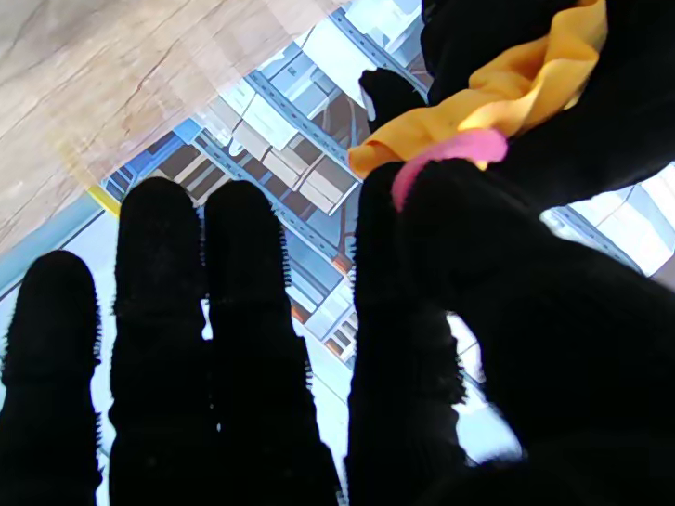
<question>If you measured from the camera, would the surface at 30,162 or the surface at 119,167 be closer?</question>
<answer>The surface at 30,162</answer>
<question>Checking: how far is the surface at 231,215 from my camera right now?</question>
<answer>~0.111 m</answer>
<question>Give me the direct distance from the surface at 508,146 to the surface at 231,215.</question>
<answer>~0.069 m</answer>
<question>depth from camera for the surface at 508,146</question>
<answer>~0.130 m</answer>
